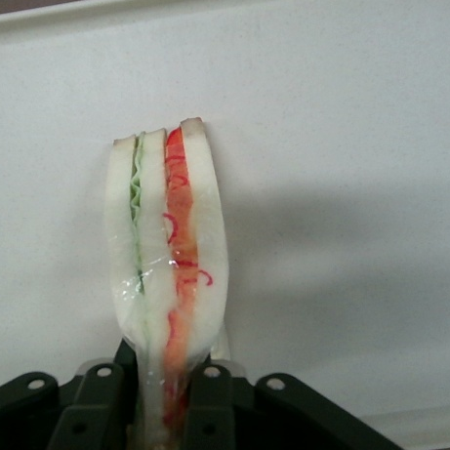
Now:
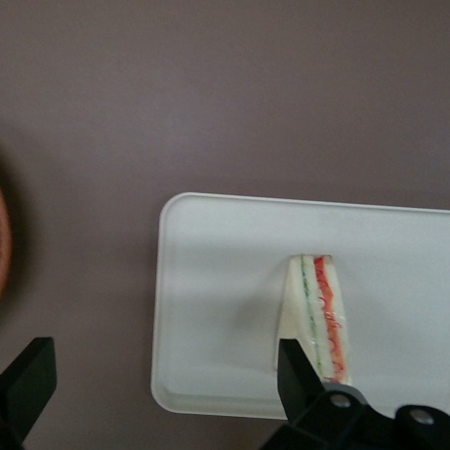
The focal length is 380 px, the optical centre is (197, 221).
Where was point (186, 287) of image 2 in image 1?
out of view
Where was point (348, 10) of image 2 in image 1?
out of view
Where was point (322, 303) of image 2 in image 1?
[169, 227]
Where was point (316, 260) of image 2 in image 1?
[170, 136]
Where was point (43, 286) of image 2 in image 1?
out of view
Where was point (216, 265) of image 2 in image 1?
out of view
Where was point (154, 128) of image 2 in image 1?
out of view
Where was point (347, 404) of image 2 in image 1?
on the gripper
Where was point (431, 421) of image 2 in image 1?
on the gripper
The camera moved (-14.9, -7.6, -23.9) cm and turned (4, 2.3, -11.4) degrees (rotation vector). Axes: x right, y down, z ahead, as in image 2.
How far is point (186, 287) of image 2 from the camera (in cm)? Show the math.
Match in image 1: out of view, so can't triangulate
Depth ≈ 44.2 cm
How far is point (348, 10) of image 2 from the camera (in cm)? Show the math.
Match in image 1: out of view, so can't triangulate
Depth ≈ 40.8 cm
